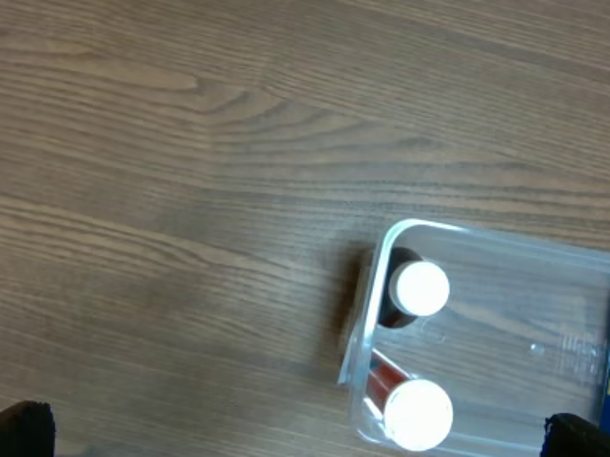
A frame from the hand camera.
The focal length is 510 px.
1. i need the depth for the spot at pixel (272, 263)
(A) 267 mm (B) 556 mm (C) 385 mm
(C)
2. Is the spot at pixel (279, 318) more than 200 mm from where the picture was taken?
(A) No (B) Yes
(B)
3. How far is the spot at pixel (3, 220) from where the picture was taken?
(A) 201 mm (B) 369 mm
(B)
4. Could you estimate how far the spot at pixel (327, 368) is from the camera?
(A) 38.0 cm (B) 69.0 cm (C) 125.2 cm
(A)
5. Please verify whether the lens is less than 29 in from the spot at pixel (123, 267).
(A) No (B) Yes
(B)
